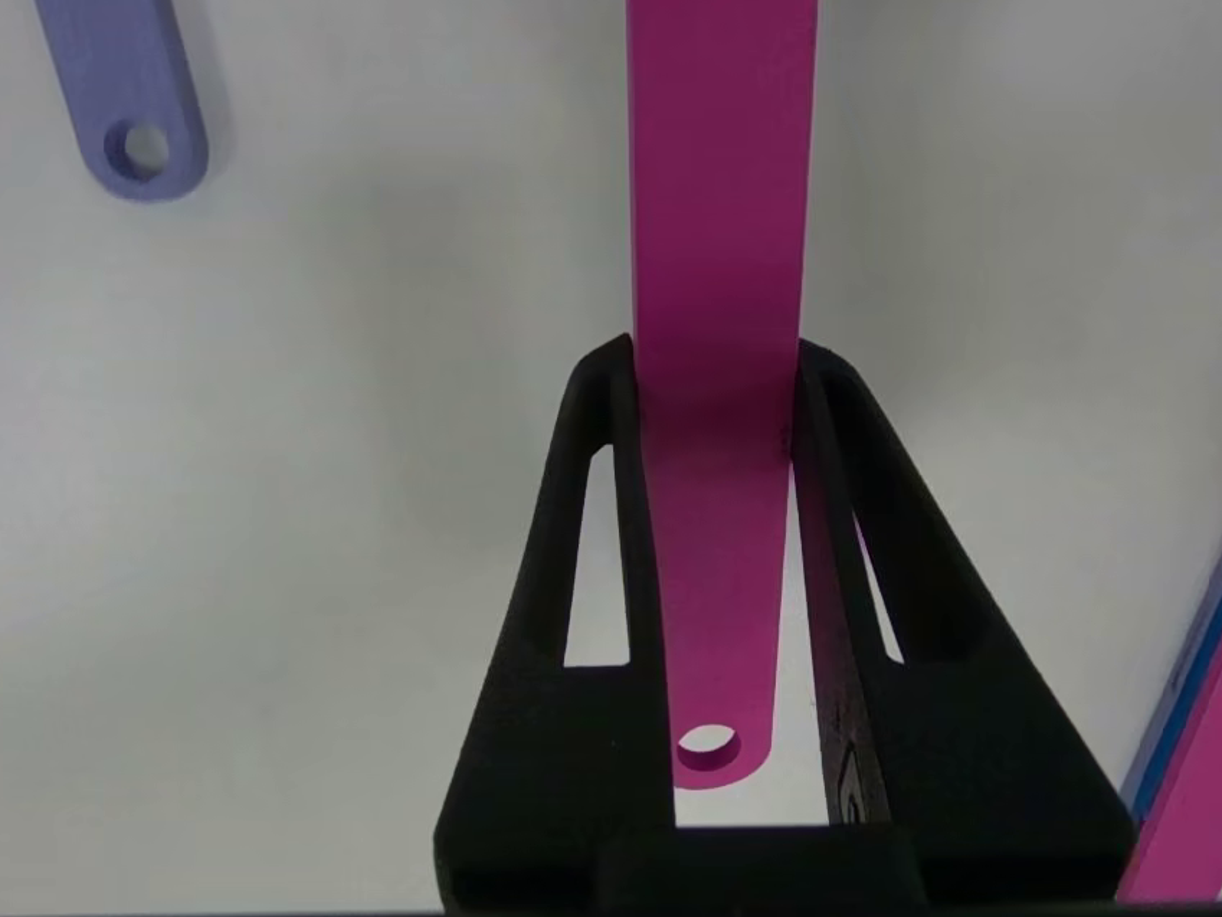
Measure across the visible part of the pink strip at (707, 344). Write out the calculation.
Physical span ≈ 2.0 cm
Edge pixels: (635, 344), (798, 344)
Apparent span = 798 − 635 = 163 px
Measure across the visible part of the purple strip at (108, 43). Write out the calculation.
Physical span ≈ 2.0 cm
Edge pixels: (52, 59), (177, 24)
Apparent span = √((177 − 52)² + (59 − 24)²) = 130 px
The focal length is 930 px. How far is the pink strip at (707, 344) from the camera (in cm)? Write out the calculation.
Depth = focal length × physical span ÷ apparent span = 930 × 2.0 ÷ 163 = 11.4 cm
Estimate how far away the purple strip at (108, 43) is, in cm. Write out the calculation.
Depth = focal length × physical span ÷ apparent span = 930 × 2.0 ÷ 130 = 14.3 cm
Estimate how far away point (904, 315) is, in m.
0.17
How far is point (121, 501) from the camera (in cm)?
17.2
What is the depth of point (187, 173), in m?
0.15
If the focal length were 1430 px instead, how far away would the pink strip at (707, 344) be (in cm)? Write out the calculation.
Depth = focal length × physical span ÷ apparent span = 1430 × 2.0 ÷ 163 = 17.5 cm
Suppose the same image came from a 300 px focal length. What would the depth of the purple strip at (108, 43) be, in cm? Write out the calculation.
Depth = focal length × physical span ÷ apparent span = 300 × 2.0 ÷ 130 = 4.6 cm
